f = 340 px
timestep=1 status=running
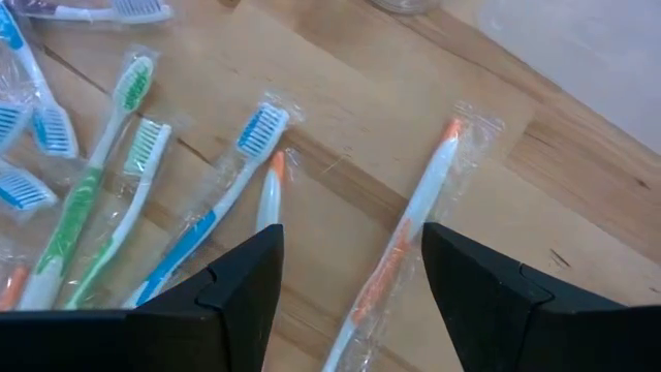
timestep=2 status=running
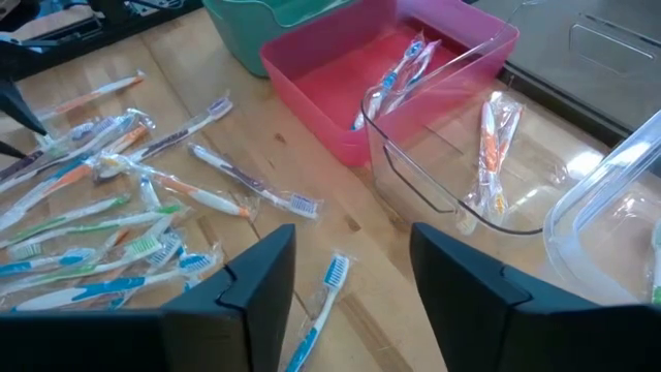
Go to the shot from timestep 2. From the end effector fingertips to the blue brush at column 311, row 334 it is 19.5 cm.
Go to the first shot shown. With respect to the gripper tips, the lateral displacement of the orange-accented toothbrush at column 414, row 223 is 3.5 cm to the right.
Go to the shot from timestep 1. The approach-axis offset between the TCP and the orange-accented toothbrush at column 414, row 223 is 6.4 cm.
